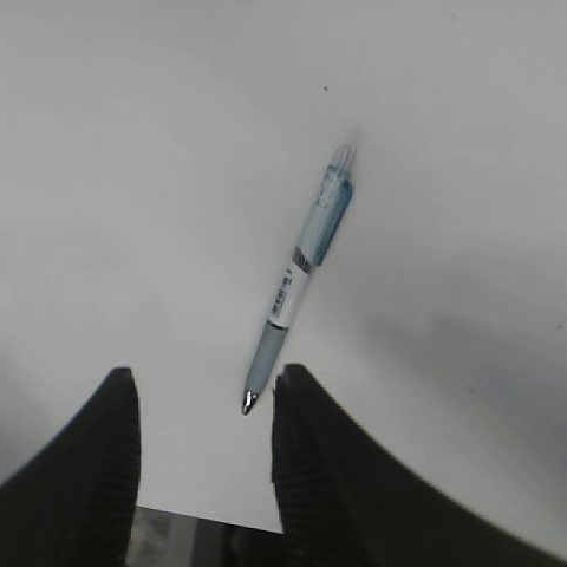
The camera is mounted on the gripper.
If a tool sits on the left side of the grey pen at pixel (x=336, y=191) in the camera's view and pushes it sideways, will the grey pen at pixel (x=336, y=191) move away from the gripper?
(A) no (B) yes
(B) yes
Discarding the one that sits higher in the picture, which of the grey pen at pixel (x=336, y=191) or the grey grip at pixel (x=272, y=337) is kept?
(A) the grey pen (B) the grey grip
(B) the grey grip
